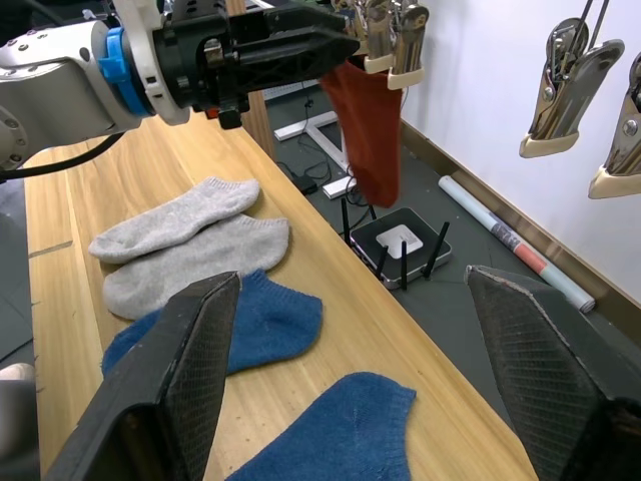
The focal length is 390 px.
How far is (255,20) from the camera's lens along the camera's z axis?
0.235m

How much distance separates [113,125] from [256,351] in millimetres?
190

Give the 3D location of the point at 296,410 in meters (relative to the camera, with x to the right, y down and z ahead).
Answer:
(-0.018, 0.124, 0.281)

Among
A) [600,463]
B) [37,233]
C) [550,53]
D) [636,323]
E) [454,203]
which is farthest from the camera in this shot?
[454,203]

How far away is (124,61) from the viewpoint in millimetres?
210

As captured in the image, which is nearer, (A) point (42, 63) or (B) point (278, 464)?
(A) point (42, 63)

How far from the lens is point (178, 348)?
6.6cm

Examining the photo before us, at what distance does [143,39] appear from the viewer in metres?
0.202

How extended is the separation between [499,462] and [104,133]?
32.7 centimetres

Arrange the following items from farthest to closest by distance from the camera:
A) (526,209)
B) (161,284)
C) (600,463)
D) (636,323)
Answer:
(526,209) > (636,323) > (161,284) > (600,463)

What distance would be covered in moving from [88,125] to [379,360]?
25.6cm

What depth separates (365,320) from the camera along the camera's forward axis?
32.6cm

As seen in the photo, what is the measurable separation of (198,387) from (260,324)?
258 mm

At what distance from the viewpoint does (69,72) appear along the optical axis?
209mm

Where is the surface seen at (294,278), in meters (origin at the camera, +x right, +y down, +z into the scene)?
(-0.024, 0.036, 0.361)

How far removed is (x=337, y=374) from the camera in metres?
0.297

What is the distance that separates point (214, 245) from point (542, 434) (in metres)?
0.353

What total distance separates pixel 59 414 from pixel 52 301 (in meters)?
0.121

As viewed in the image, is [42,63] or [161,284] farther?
[161,284]

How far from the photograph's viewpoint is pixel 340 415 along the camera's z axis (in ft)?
0.888

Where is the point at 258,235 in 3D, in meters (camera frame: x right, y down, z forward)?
(-0.063, -0.003, 0.391)

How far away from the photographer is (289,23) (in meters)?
0.237

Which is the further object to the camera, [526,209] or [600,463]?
[526,209]
